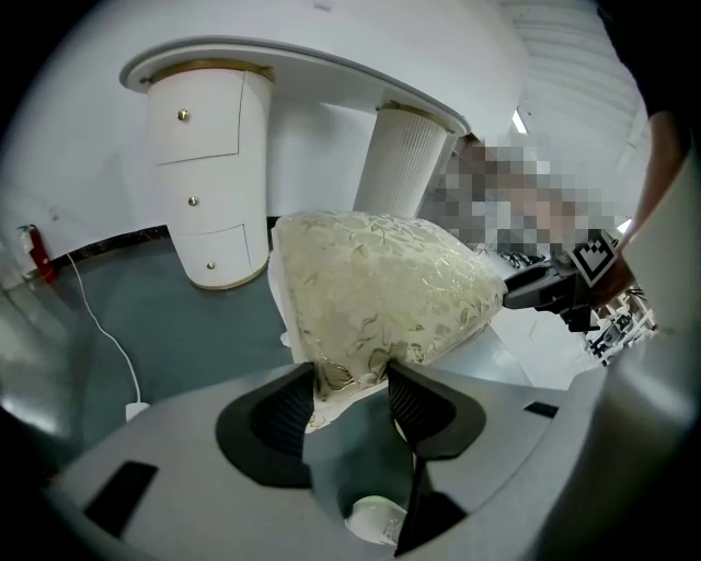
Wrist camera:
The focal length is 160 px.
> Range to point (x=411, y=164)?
Roughly 54.3 cm.
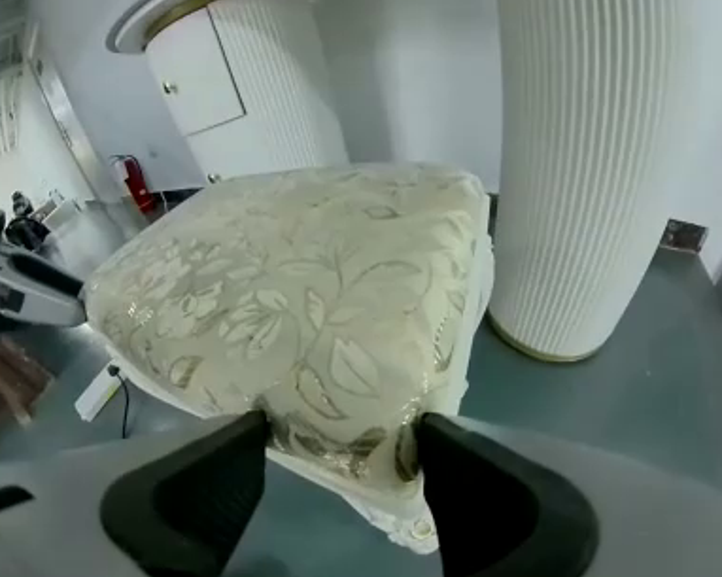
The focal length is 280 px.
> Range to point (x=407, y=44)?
Roughly 59.0 cm.
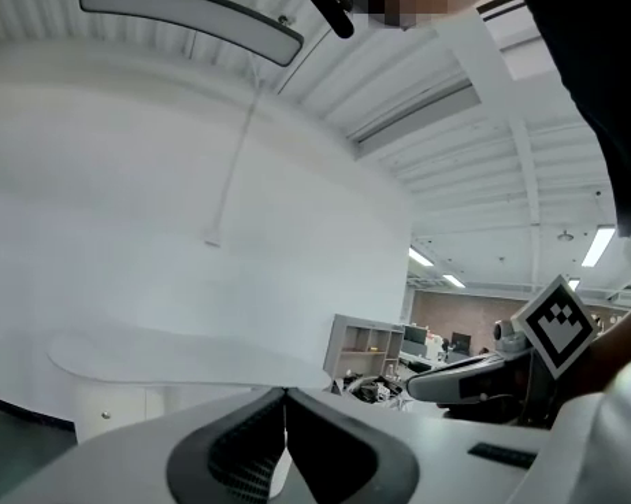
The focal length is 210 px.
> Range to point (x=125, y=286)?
Roughly 77.1 cm.
